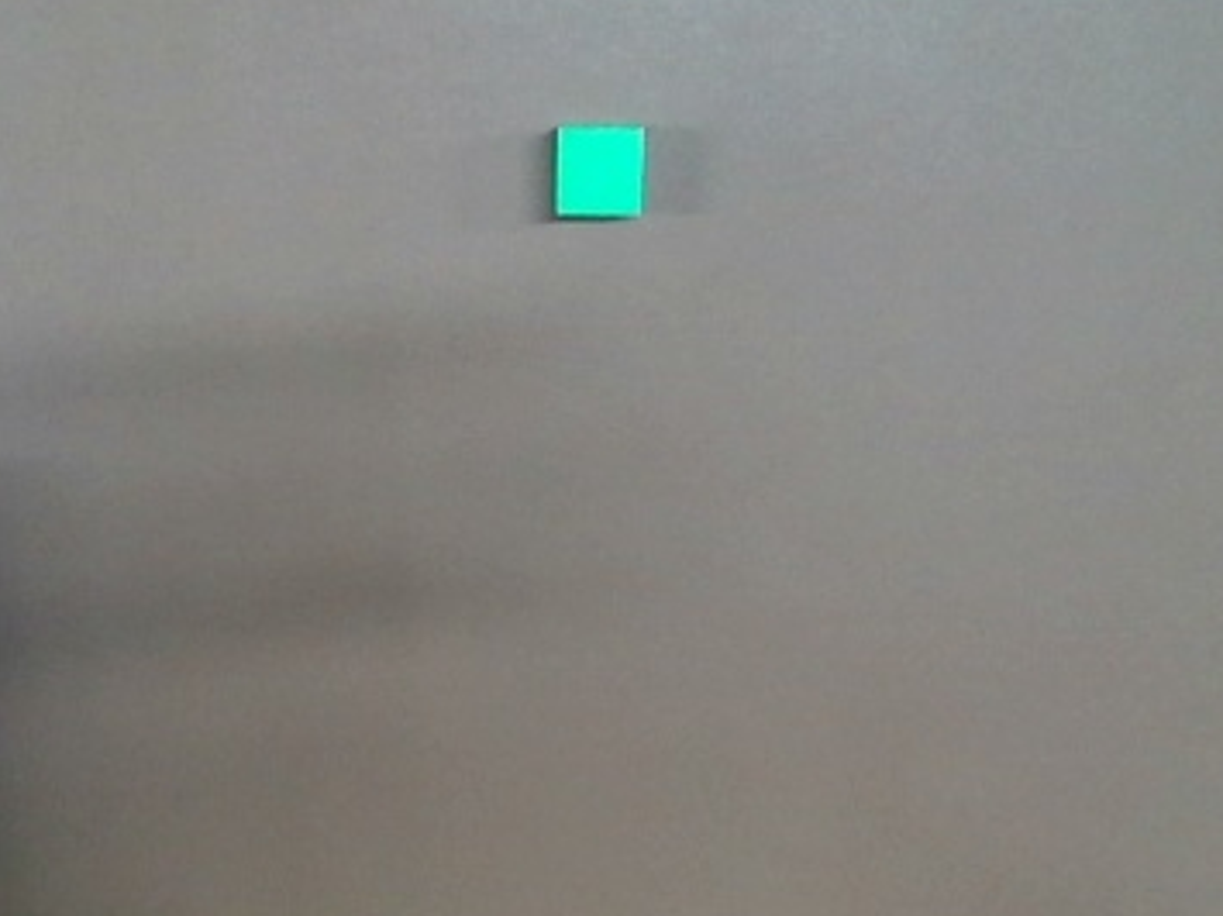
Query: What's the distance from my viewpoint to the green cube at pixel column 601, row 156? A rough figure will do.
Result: 0.54 meters
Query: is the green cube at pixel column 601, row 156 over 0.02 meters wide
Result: Yes
